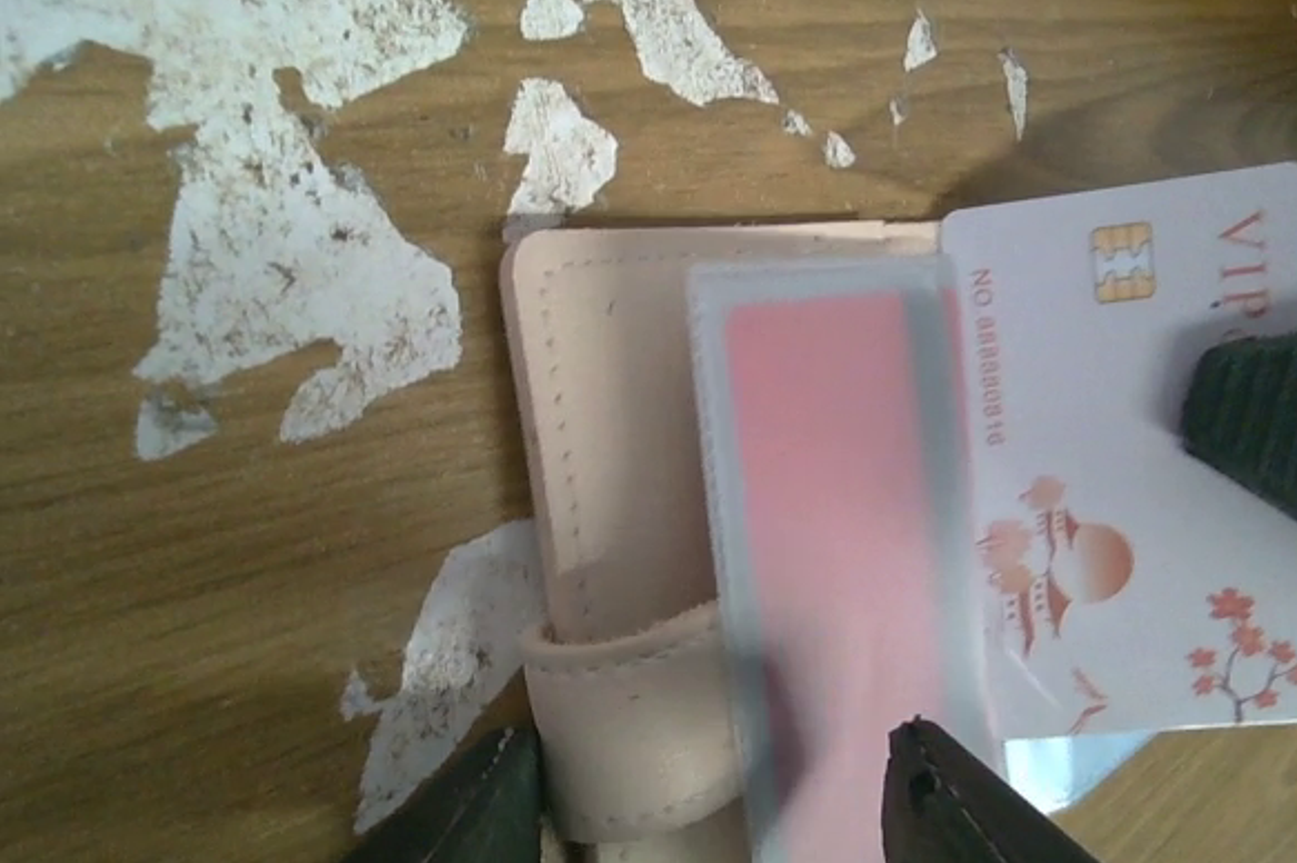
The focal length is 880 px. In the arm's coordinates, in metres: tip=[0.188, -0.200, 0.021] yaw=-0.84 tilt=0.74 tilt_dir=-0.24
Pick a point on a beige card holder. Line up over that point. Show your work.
Beige card holder: at (626, 670)
Where the gripper would land: (711, 780)
Offset right in the picture ≈ -0.009 m
Offset up in the picture ≈ 0.014 m
Picture right, in the arm's axes = (cos(yaw), sin(yaw)) = (cos(-0.84), sin(-0.84)) = (0.667, -0.745)
Picture up, in the arm's axes = (-sin(yaw), cos(yaw)) = (0.745, 0.667)
Move = offset right × picture right + offset up × picture up = -0.009 × (0.667, -0.745) + 0.014 × (0.745, 0.667) = (0.004, 0.016) m
Target = tip + move = (0.188, -0.200) + (0.004, 0.016) = (0.192, -0.184) m
Distance to move = √(0.004² + 0.016²) = 0.016 m
Lined up already (within 0.02 m)? 0.016 < 0.02, so yes
